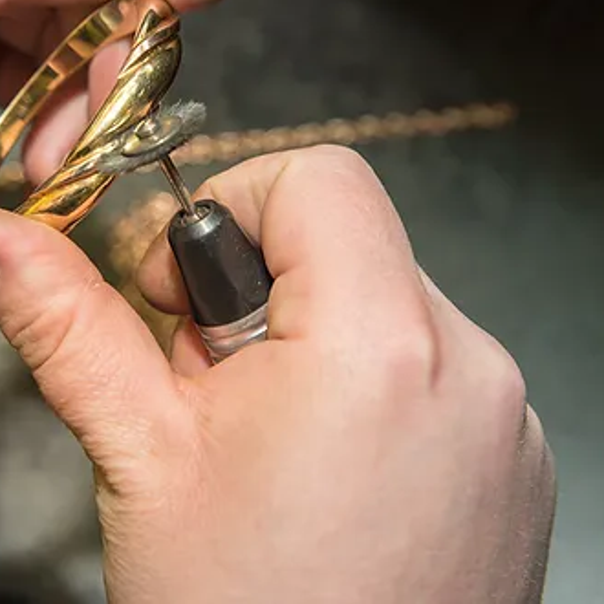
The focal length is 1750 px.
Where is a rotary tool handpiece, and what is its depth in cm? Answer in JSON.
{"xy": [202, 237], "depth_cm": 29.6}
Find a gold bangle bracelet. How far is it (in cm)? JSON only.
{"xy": [99, 132], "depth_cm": 30.2}
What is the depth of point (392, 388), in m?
0.287
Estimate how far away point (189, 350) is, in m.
0.327
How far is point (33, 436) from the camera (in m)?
0.428
